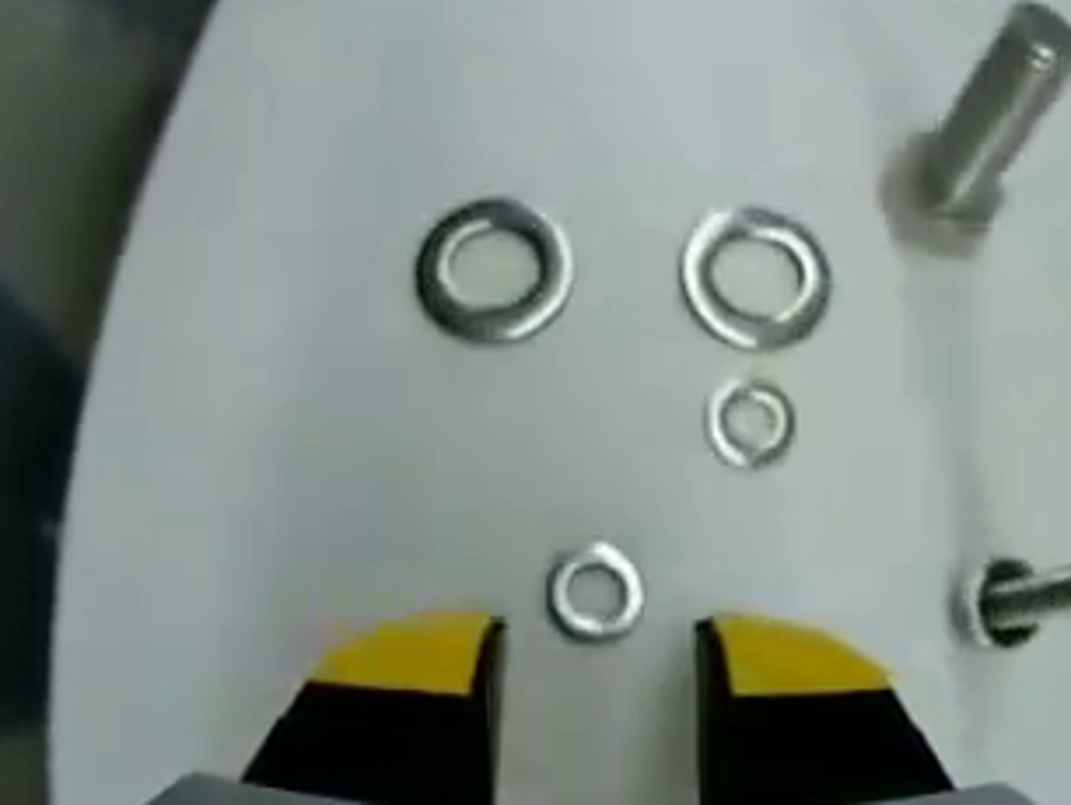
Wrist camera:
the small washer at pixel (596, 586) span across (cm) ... 1.8
